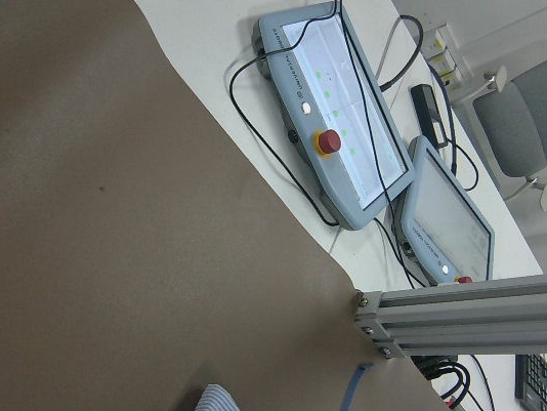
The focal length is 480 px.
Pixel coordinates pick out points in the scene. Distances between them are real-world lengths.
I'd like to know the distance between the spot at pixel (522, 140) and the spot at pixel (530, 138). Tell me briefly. 3.0 cm or so.
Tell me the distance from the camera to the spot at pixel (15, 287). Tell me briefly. Roughly 24.4 cm.
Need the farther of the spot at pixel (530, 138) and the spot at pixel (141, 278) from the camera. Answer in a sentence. The spot at pixel (530, 138) lies farther out.
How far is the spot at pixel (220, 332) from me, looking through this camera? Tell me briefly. Close to 33.4 cm.
